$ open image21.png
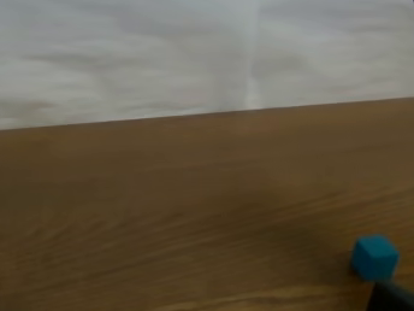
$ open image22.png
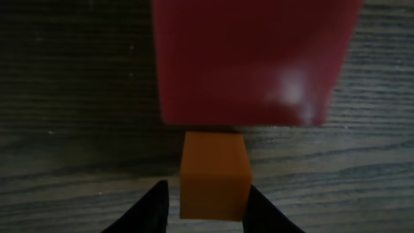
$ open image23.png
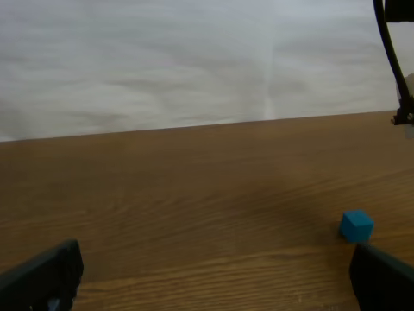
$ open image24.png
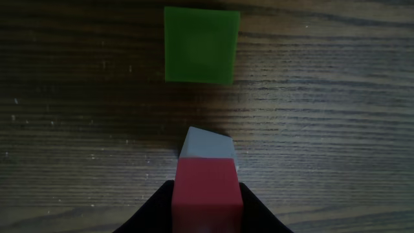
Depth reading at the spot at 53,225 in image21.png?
~39.3 cm

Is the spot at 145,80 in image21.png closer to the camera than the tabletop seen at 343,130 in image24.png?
no

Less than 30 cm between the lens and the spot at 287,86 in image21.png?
no

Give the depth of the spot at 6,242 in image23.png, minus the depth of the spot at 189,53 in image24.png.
27.0 cm

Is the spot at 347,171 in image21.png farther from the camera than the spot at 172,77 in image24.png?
yes

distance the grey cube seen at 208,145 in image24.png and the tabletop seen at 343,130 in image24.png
~8.0 cm

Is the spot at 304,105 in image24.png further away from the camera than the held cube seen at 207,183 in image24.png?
yes

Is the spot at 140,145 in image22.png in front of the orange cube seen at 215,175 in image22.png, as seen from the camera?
no

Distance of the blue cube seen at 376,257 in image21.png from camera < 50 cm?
yes

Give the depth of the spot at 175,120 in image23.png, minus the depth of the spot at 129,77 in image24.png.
53.9 cm

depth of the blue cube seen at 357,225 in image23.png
~32.2 cm

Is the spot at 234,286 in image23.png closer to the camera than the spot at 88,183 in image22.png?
no

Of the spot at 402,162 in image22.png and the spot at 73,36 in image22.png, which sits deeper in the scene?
the spot at 402,162 in image22.png

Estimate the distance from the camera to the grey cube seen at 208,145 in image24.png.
~10.9 cm

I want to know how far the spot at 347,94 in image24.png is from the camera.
~11.1 cm

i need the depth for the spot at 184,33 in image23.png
~55.5 cm

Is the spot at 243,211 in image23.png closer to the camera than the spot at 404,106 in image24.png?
no

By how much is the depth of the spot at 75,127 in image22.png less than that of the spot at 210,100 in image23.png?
54.2 cm

